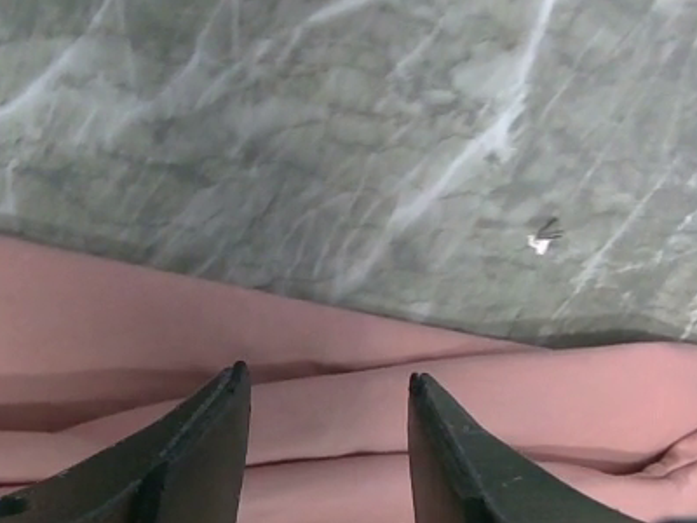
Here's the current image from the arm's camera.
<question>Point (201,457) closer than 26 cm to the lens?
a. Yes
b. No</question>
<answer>a.</answer>
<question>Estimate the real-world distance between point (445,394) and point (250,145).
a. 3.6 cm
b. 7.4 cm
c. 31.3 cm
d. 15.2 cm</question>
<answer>b.</answer>
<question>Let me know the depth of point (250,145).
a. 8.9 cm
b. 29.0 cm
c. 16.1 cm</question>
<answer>c.</answer>
